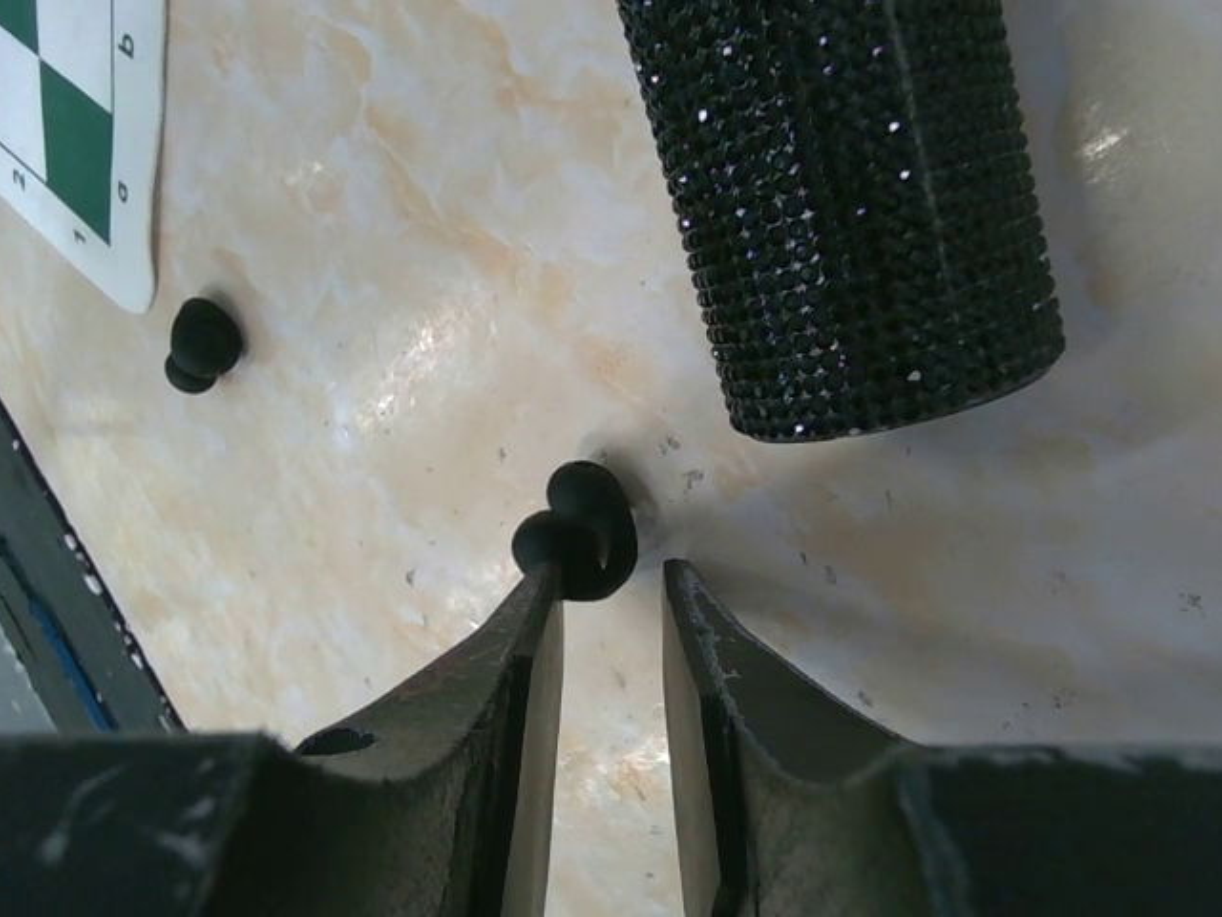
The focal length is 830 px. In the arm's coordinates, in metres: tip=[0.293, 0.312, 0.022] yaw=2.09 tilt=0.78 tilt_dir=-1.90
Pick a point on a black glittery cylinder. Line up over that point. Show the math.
Black glittery cylinder: pixel (831, 104)
Spot straight below the gripper: (616, 578)
Gap right in the image: about 0.045 m
Gap up in the image: about 0.073 m
Image right, in the arm's axes = (cos(yaw), sin(yaw)) = (cos(2.09), sin(2.09)) = (-0.496, 0.868)
Image up, in the arm's axes = (-sin(yaw), cos(yaw)) = (-0.868, -0.496)
Move = gap right * image right + gap up * image up = 0.045 * (-0.496, 0.868) + 0.073 * (-0.868, -0.496) = (-0.086, 0.003) m
New position = tip + move = (0.293, 0.312) + (-0.086, 0.003) = (0.207, 0.315) m
Distance to move = sqrt((-0.086)^2 + 0.003^2) = 0.086 m
Lined up before moving (within 0.02 m)? 0.086 >= 0.02, so no
